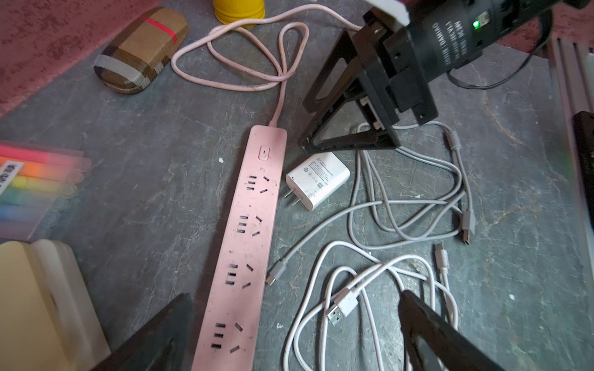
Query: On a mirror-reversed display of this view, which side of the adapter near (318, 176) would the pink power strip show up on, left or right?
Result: right
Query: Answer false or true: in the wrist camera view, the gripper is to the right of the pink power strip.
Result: true
